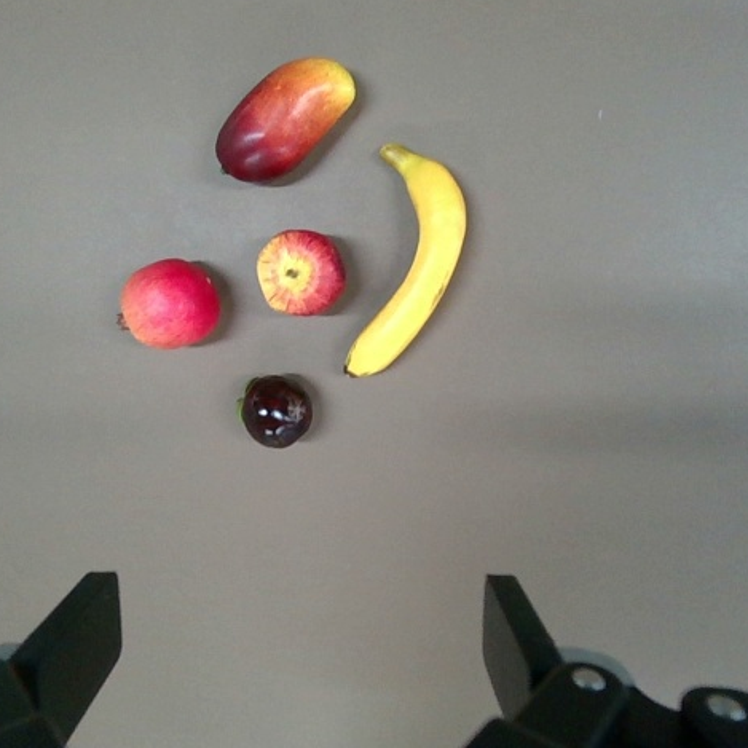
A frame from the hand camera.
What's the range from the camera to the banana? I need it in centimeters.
Around 49.1 cm
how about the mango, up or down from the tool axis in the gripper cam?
Up
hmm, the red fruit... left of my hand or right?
Left
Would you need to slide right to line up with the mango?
No
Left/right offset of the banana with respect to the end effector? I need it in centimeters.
Right by 7.1 cm
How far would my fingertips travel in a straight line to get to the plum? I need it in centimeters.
Around 35.0 cm
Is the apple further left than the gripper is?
Yes
